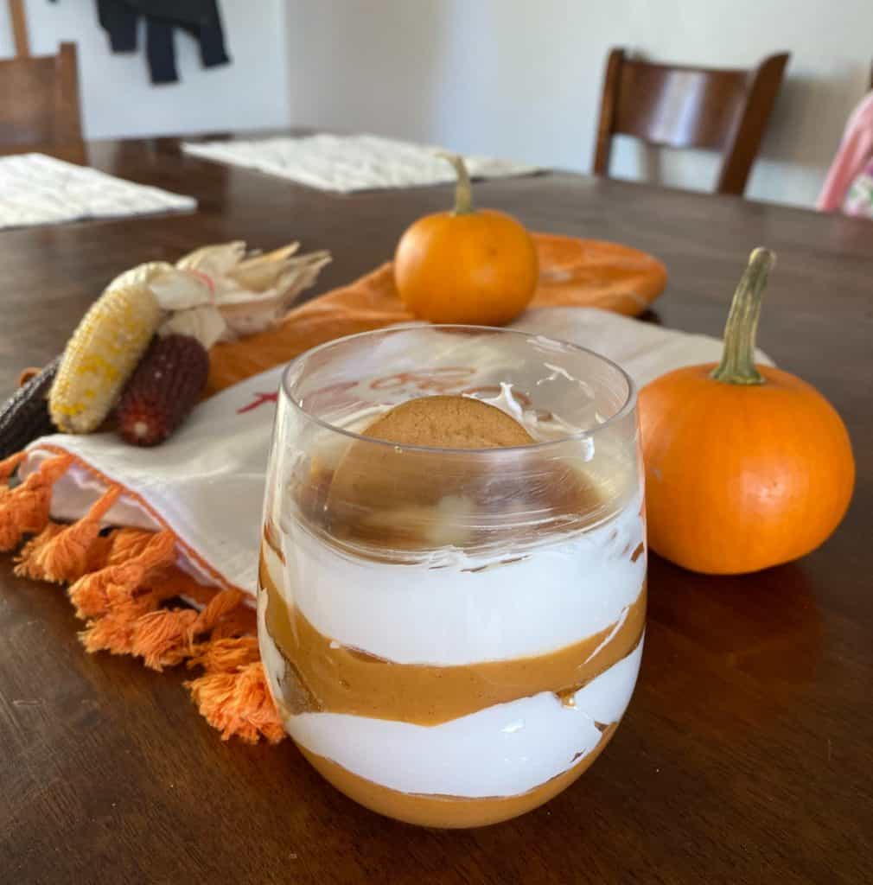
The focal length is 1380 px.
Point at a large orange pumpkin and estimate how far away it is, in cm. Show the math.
Location: (740, 455)
Endpoints: (742, 573), (754, 251)
Apparent size = sqrt((754 - 742)**2 + (573 - 251)**2) = 322 px
Actual size ~ 11.0 cm
Distance from the camera = focal length * actual size / apparent size = 1380 * 11.0 / 322 = 47.1 cm
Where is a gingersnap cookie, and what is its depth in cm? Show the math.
Location: (420, 474)
Endpoints: (329, 526), (510, 417)
Apparent size = sqrt((510 - 329)**2 + (526 - 417)**2) = 211 px
Actual size ~ 5.1 cm
Distance from the camera = focal length * actual size / apparent size = 1380 * 5.1 / 211 = 33.4 cm
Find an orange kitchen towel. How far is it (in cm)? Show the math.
Location: (385, 308)
Endpoints: (212, 351), (658, 262)
Apparent size = sqrt((658 - 212)**2 + (351 - 262)**2) = 455 px
Actual size ~ 24.2 cm
Distance from the camera = focal length * actual size / apparent size = 1380 * 24.2 / 455 = 73.4 cm
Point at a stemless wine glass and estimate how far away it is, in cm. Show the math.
Location: (452, 574)
Endpoints: (445, 824), (456, 326)
Apparent size = sqrt((456 - 445)**2 + (824 - 326)**2) = 498 px
Actual size ~ 12.6 cm
Distance from the camera = focal length * actual size / apparent size = 1380 * 12.6 / 498 = 34.9 cm
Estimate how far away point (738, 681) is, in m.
0.42
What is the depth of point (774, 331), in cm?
70.9
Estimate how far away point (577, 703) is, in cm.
35.6
